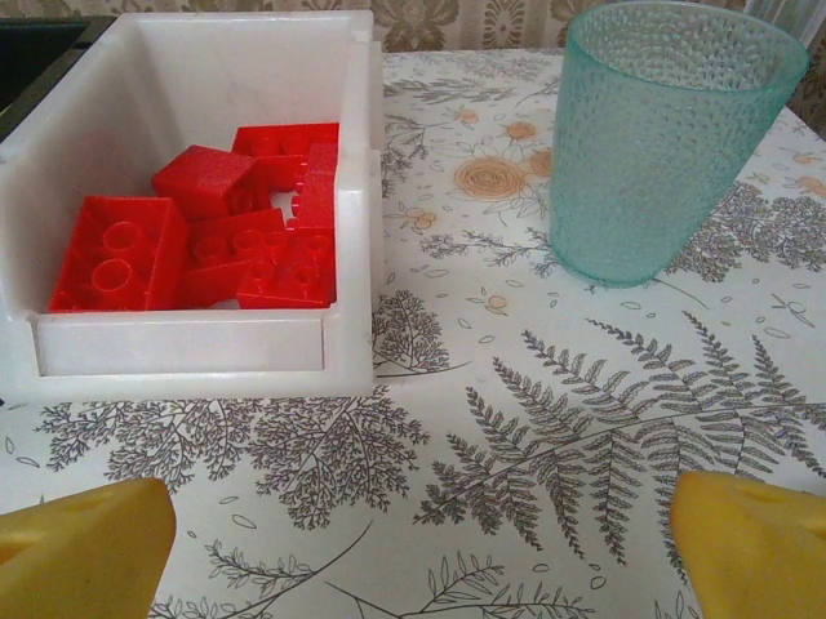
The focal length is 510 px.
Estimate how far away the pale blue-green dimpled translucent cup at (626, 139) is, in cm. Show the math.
Real size ≈ 6.8 cm
Edge pixels: (553, 129), (747, 158)
Size in the image = √((747 − 553)² + (158 − 129)²) = 196 px
Depth = focal length × real size / size in the image = 510 × 6.8 / 196 = 17.7 cm
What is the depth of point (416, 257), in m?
0.242
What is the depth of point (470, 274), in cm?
23.5
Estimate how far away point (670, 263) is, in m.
0.238
